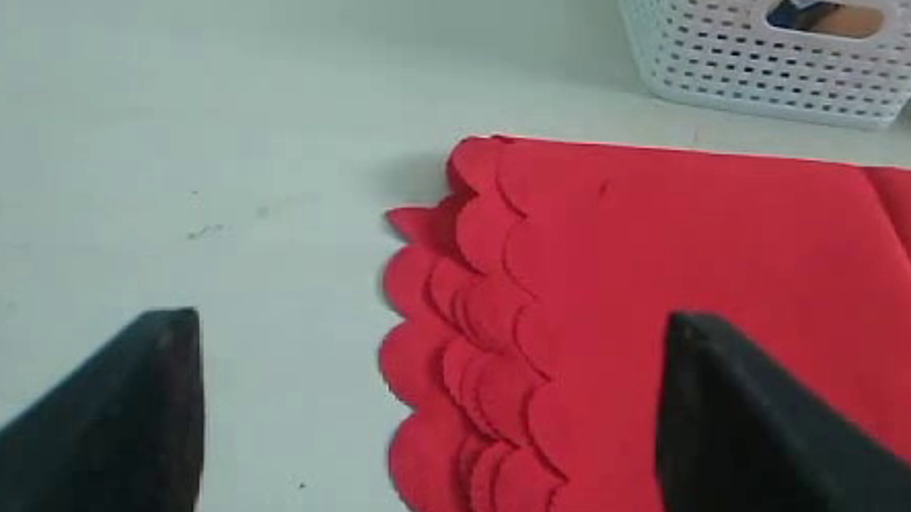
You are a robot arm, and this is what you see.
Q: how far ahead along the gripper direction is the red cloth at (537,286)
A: 22.1 centimeters
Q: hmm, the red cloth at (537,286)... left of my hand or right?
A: right
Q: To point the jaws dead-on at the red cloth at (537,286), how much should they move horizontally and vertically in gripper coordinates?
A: right: 3.7 centimeters; down: 11.6 centimeters
